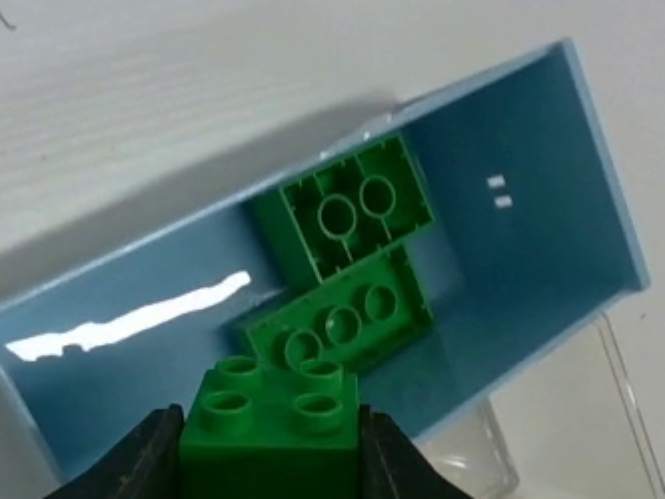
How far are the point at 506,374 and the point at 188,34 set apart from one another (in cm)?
13.7

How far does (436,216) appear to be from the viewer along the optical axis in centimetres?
27.7

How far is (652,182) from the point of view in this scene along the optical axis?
34.3 centimetres

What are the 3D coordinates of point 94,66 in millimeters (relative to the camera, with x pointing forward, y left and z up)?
(227, 68, 52)

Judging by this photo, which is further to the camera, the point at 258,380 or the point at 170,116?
the point at 170,116

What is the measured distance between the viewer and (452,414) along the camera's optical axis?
0.194 meters

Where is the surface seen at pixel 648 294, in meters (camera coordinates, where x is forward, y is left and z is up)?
(0.339, -0.135, -0.020)

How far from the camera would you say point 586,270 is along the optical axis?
23.7cm

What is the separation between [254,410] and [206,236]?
0.105 m

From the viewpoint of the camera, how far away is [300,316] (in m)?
0.241

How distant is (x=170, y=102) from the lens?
237 mm

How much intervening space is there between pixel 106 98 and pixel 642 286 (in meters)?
0.161

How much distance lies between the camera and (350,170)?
239 mm

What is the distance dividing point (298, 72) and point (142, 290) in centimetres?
8.9

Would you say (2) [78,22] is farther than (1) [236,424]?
Yes

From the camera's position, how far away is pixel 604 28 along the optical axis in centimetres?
33.4

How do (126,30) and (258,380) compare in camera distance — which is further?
(126,30)

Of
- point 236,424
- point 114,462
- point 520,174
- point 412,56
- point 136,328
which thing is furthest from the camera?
point 412,56

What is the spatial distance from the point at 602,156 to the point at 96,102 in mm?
142

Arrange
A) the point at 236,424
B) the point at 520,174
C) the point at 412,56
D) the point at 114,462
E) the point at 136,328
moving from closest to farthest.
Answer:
the point at 114,462, the point at 236,424, the point at 136,328, the point at 520,174, the point at 412,56

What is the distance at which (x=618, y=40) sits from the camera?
337 mm

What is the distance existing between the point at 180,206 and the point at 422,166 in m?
0.086

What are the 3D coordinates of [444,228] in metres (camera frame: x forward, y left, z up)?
(0.278, -0.039, 0.007)
